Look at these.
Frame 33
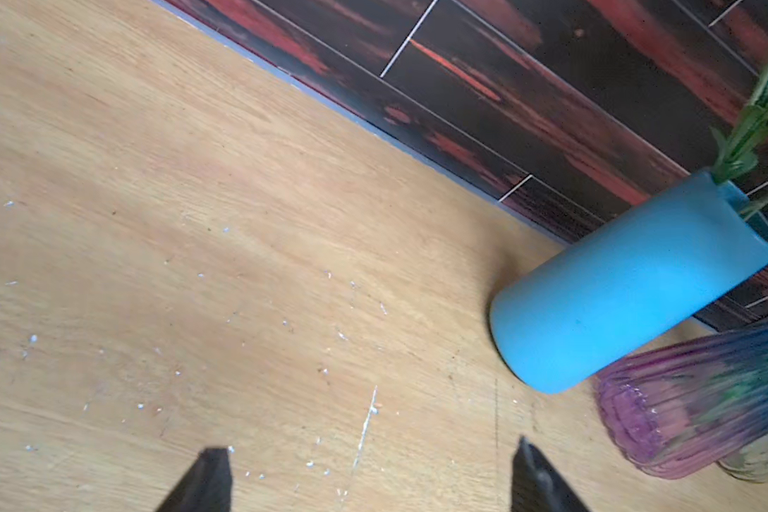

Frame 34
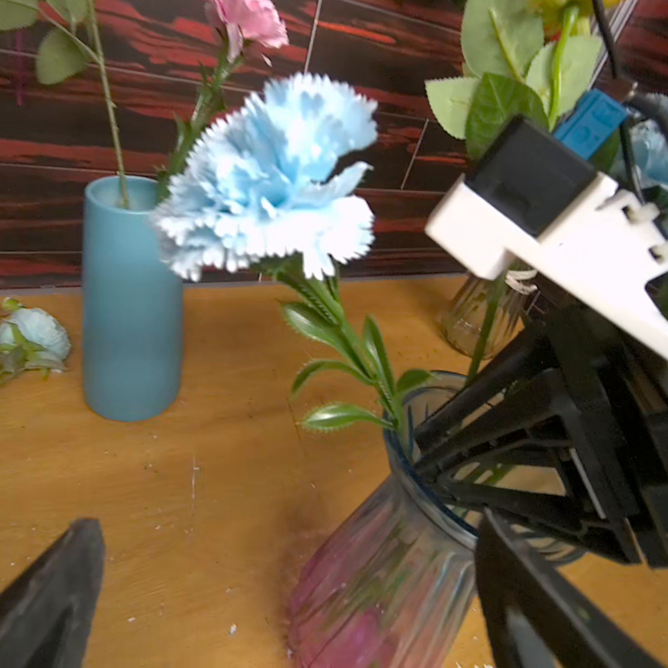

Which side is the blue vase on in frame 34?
Left.
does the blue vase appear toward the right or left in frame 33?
Right.
